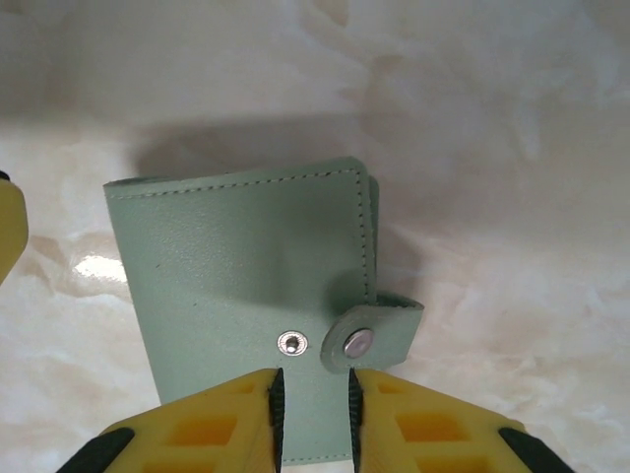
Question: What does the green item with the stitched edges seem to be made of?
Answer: Leather or imitation leather

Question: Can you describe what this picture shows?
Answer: A grey-green wallet-like holder with an unfastened snap strap lies on a glossy, marble-patterned surface, with yellow and black gripper fingers at the bottom of the view.

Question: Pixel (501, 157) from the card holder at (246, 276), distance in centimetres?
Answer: 8.5 centimetres

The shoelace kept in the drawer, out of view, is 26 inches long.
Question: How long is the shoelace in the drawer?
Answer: 26 inches

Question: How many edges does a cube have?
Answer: A cube has 12 edges.

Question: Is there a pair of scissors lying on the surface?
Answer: No, there are no scissors in view.

